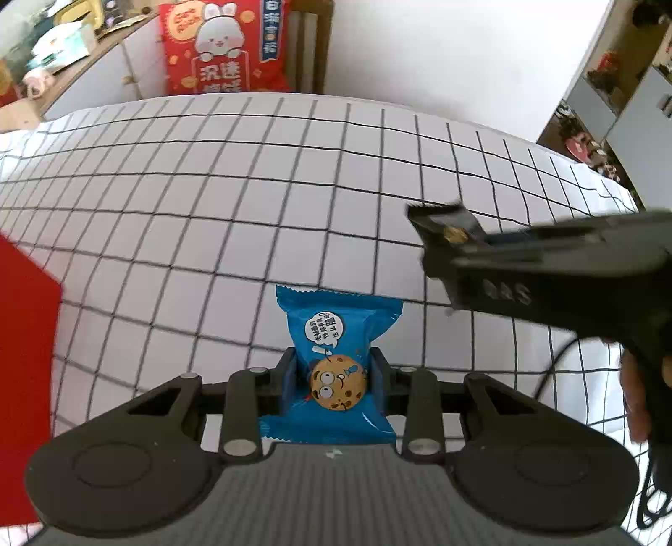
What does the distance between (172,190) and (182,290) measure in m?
0.10

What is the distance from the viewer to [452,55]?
2.344 feet

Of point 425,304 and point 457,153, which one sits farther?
point 457,153

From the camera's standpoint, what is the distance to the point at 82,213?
23.2 cm

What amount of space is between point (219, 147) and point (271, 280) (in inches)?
6.16

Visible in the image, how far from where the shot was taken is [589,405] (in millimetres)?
180

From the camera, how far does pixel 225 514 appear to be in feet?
0.13

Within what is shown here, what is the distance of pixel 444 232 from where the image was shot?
0.579 feet

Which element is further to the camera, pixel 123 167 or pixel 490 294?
pixel 123 167

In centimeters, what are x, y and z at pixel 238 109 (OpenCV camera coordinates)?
(-10.4, -18.9, 30.0)

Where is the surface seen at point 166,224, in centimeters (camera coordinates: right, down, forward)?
(-13.7, -4.6, 23.1)

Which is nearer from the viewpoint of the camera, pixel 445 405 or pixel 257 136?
pixel 445 405

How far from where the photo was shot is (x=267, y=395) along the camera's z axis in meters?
0.09

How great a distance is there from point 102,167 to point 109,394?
241mm

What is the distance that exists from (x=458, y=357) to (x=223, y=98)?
1.187 feet

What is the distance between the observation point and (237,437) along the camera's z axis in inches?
2.42

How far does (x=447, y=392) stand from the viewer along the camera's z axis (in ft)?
0.29
